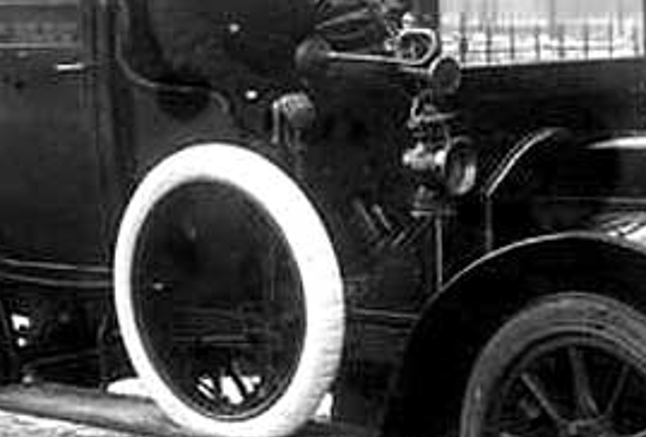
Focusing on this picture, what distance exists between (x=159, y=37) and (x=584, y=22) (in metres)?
1.21

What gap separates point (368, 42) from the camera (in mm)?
5484

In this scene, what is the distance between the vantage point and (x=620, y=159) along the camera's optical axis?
5.24 m

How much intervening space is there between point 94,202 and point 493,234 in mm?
1264

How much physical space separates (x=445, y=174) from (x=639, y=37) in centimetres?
108

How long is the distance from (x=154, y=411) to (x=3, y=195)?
35.2 inches

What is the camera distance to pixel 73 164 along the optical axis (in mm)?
5753

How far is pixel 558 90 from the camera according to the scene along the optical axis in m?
5.49

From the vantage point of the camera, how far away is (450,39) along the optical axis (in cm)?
514

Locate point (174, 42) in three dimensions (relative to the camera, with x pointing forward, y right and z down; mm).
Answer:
(5418, -414, -491)

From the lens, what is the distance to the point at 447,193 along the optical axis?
5.05 m

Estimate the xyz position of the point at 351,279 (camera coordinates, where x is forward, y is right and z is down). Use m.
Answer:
(5.35, 0.08, 0.17)

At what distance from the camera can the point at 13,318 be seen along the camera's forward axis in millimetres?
6304

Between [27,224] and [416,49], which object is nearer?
[416,49]

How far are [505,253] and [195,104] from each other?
3.79 feet

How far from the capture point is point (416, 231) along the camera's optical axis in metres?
5.22

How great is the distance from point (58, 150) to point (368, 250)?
106cm

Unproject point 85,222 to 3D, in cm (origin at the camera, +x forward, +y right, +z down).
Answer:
(581, -71, 1)

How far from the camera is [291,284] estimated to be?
541cm
